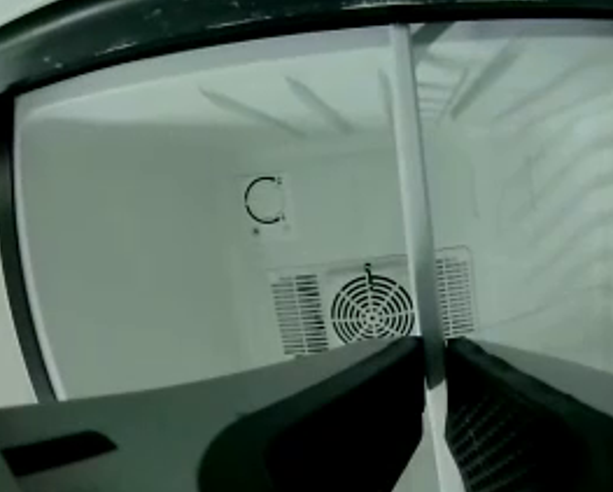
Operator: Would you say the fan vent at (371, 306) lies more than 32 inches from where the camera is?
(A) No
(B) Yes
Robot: (A) No
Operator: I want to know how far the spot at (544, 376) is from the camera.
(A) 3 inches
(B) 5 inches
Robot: (A) 3 inches
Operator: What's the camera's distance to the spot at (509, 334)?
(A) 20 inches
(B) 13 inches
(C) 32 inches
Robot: (B) 13 inches
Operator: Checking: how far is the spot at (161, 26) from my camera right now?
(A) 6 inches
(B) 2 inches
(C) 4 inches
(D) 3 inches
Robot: (C) 4 inches
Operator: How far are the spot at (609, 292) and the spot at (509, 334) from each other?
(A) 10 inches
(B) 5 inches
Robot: (B) 5 inches
